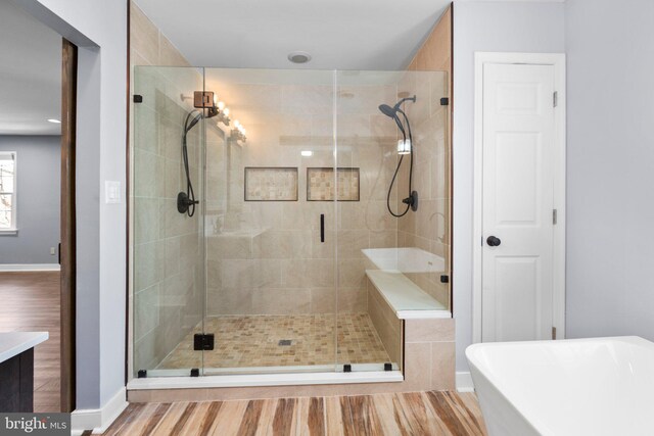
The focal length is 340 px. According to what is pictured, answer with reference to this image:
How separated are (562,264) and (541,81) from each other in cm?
119

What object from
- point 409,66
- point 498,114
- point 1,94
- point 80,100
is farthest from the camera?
point 1,94

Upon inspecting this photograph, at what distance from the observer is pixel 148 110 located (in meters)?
2.22

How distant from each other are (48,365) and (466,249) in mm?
3131

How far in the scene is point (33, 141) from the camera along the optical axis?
628 centimetres

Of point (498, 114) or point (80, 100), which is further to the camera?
point (498, 114)

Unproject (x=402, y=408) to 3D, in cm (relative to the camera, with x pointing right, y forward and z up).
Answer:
(45, 203, -114)

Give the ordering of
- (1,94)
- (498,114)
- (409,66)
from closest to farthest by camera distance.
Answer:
1. (498,114)
2. (409,66)
3. (1,94)

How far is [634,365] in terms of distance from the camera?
1.42m

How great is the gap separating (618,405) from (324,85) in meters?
2.32

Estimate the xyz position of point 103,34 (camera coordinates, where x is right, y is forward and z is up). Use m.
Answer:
(-1.21, 1.85, 1.00)

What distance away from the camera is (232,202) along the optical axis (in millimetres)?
2383

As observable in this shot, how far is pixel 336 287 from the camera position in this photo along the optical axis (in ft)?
8.21

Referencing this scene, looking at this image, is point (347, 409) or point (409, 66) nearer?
point (347, 409)

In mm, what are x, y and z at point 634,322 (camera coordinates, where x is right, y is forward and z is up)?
(1542, 1707, -523)

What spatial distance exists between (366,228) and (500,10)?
166 centimetres

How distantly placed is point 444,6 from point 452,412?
99.3 inches

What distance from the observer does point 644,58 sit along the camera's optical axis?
64.6 inches

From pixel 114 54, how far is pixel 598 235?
2944mm

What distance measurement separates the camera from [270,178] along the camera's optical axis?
244cm

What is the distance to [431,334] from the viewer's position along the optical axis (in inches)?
86.5

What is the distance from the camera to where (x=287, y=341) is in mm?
2416
